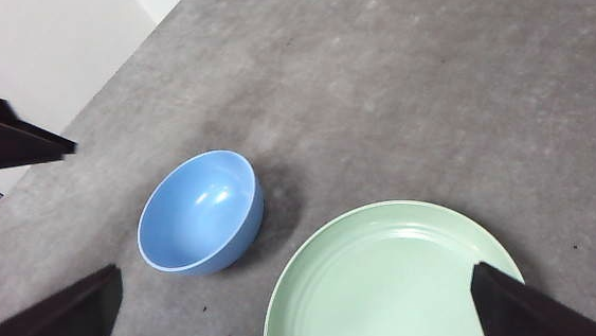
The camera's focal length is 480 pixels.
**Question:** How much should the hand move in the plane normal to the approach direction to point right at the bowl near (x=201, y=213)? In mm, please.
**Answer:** Move 104 mm left and 167 mm down.

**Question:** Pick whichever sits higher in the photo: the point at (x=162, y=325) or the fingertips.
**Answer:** In the photo, the fingertips appear higher than the point at (x=162, y=325).

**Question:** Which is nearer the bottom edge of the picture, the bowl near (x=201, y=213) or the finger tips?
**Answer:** The finger tips are nearer the bottom of the picture than the bowl near (x=201, y=213).

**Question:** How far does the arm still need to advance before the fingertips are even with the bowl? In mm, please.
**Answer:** Estimated 363 mm.

